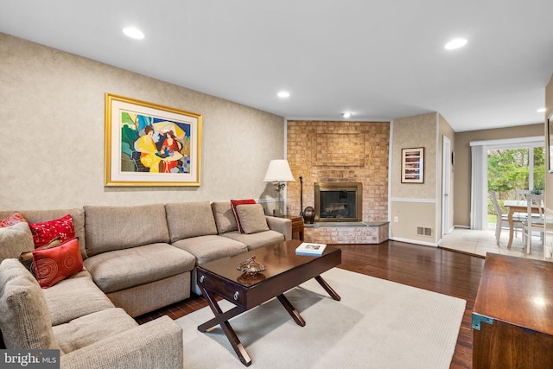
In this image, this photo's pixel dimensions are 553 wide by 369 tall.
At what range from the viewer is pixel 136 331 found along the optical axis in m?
1.05

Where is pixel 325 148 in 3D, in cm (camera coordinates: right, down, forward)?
(94, -70, 519)

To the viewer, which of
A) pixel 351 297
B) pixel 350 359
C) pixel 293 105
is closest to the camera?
pixel 350 359

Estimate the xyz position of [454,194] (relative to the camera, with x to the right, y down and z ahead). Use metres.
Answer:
(4.40, 0.24, 6.66)

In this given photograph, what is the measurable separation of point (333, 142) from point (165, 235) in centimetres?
349

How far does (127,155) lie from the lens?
9.82ft

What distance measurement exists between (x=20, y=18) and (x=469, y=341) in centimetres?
414

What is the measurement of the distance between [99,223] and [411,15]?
3.19 meters

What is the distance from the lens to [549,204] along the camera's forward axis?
10.2 feet

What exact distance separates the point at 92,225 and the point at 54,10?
1.76m

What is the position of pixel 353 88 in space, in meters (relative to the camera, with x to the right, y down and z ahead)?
(1.03, -1.28, 3.57)

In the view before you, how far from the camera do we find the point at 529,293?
50.6 inches

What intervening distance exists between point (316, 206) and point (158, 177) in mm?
2972

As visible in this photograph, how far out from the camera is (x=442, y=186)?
16.6 feet

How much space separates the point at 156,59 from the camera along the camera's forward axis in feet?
8.96

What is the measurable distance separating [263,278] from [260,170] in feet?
9.68

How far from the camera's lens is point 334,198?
5285mm

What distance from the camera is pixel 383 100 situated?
13.4 feet

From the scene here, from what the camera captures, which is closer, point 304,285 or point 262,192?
point 304,285

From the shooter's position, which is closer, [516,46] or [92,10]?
[92,10]

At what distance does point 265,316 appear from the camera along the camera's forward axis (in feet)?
7.43

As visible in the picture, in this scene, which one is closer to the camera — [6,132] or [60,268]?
[60,268]

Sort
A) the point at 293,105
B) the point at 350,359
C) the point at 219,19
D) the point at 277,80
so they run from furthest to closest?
1. the point at 293,105
2. the point at 277,80
3. the point at 219,19
4. the point at 350,359
